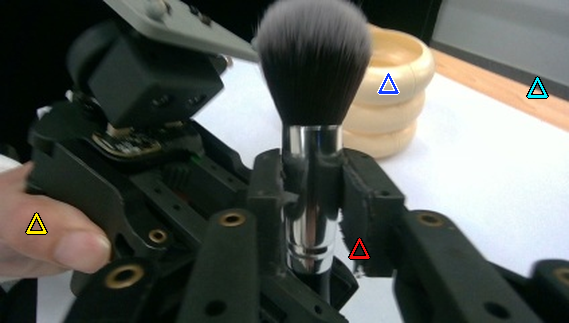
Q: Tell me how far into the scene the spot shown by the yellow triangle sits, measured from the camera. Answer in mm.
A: approximately 95mm
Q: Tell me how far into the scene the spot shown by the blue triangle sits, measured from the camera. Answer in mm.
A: approximately 232mm
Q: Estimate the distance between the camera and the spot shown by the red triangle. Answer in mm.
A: approximately 76mm
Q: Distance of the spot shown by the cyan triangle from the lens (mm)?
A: approximately 1404mm
